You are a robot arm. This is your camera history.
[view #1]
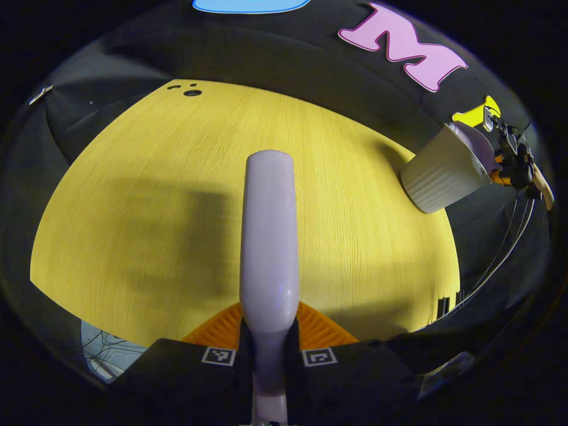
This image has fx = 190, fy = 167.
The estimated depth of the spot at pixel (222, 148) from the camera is 12 in.
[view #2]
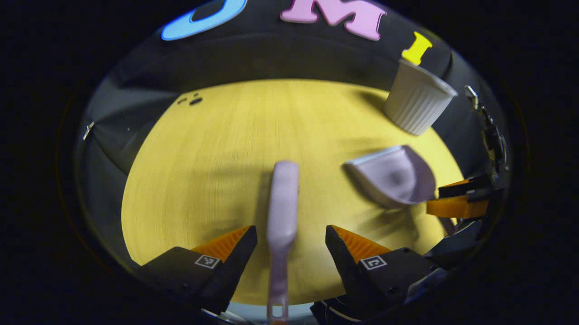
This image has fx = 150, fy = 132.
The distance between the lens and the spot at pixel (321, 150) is 11 in.
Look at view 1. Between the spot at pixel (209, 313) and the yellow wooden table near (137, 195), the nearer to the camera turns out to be the spot at pixel (209, 313).
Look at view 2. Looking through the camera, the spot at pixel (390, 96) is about 13 in away.
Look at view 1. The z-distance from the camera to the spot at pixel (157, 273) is 7 in.
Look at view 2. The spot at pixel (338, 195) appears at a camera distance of 9 in.
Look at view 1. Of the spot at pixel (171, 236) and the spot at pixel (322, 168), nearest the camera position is the spot at pixel (171, 236).
